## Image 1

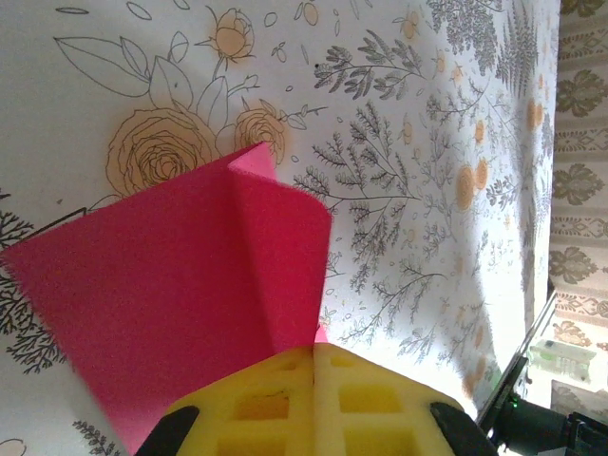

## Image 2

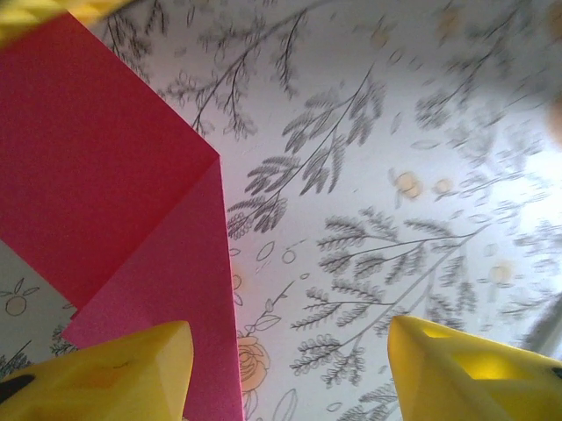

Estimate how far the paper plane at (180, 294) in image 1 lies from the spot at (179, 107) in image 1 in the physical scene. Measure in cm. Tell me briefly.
Approximately 6.3 centimeters.
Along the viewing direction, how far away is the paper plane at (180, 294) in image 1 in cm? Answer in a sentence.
The paper plane at (180, 294) in image 1 sits about 12.4 centimeters away.
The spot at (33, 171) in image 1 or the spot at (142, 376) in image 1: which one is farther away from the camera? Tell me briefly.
Farther: the spot at (142, 376) in image 1
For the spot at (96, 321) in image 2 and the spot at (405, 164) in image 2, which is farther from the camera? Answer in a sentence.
That would be the spot at (405, 164) in image 2.
